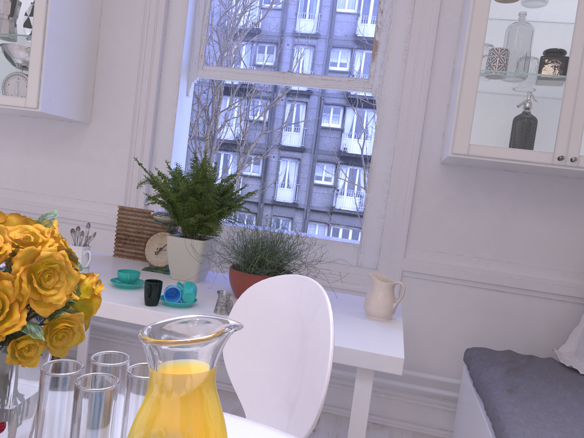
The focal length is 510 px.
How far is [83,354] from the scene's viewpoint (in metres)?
2.37

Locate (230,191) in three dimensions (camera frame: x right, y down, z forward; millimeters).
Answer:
(-253, -113, 2068)

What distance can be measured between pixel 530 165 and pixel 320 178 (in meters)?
3.97

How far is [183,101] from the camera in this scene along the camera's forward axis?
8.78 feet

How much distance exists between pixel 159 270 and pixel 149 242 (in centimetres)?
13

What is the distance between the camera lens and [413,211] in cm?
235

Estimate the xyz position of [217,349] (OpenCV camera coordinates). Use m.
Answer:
(-0.08, 0.14, 0.53)

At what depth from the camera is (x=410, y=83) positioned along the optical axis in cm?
233

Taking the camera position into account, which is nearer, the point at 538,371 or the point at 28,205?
the point at 538,371

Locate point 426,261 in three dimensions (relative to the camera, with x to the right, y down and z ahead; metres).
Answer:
(0.62, 0.20, 2.34)

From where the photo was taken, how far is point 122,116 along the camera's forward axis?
263 cm

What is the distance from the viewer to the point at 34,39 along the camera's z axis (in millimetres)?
2274

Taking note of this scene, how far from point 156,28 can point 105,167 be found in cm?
77

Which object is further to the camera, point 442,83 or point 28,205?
point 28,205

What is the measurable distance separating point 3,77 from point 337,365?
2.06m

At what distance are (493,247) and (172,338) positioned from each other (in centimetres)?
202

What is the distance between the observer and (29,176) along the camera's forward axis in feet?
9.05

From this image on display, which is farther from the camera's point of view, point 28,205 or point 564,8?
point 28,205

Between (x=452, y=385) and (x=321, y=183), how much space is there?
12.0 feet

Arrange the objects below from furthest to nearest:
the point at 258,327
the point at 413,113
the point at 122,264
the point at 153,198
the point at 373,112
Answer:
the point at 373,112 → the point at 413,113 → the point at 122,264 → the point at 153,198 → the point at 258,327

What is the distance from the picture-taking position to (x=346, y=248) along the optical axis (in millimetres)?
2461

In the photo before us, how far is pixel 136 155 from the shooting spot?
2.62m

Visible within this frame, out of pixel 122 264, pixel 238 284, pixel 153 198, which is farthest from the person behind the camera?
pixel 122 264
